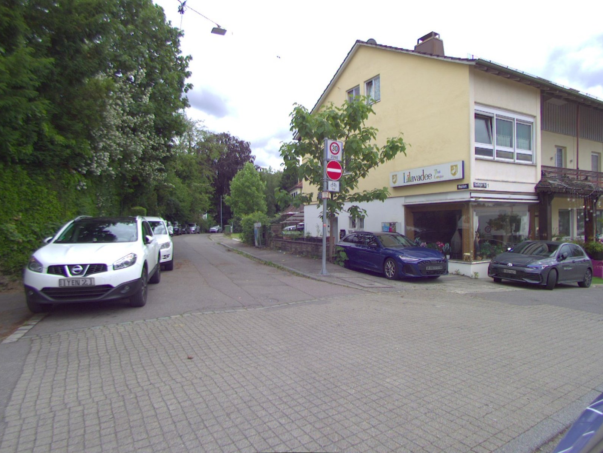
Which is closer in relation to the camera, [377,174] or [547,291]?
[547,291]

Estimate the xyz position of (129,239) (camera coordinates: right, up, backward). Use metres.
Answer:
(-3.71, -0.26, -8.07)

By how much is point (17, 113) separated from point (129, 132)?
22.8 ft

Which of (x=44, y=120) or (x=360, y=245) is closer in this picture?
(x=44, y=120)

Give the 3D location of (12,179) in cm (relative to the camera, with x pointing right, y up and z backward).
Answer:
(-625, 98, -803)

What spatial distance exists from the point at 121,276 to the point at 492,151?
12.6 metres

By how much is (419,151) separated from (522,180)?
156 inches

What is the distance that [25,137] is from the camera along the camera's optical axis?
792 centimetres

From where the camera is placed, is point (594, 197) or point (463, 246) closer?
point (463, 246)

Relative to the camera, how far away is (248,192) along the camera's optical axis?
4474 cm

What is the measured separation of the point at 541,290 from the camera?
10.5 metres

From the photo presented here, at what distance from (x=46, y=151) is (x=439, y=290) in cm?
1000

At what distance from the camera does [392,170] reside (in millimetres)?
16084

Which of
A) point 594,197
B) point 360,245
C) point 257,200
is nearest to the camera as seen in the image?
point 360,245

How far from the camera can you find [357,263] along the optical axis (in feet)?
44.1

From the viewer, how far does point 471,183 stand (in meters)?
12.9

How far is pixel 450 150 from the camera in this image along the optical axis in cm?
1358

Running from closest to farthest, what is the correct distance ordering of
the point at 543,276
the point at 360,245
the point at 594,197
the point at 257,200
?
the point at 543,276, the point at 360,245, the point at 594,197, the point at 257,200

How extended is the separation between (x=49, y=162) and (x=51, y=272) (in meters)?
4.31

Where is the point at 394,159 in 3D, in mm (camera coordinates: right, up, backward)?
(3968, 2724, -15911)

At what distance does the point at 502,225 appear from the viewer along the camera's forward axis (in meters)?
16.4

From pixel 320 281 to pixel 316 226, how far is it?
11599 millimetres

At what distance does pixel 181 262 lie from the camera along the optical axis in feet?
45.1
